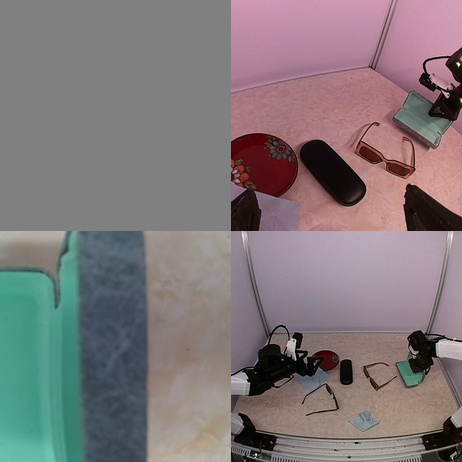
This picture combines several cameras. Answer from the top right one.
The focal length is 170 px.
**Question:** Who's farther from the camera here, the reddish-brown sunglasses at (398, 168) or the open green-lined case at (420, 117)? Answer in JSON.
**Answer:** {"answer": "open green-lined case"}

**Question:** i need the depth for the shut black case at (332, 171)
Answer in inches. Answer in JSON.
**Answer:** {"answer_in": 12.4}

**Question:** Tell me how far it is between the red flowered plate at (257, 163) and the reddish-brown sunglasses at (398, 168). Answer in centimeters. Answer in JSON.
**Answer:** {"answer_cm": 30.3}

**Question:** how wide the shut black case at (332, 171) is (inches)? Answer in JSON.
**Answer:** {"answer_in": 2.6}

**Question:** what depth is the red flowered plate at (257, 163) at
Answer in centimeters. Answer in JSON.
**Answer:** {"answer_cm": 31.8}

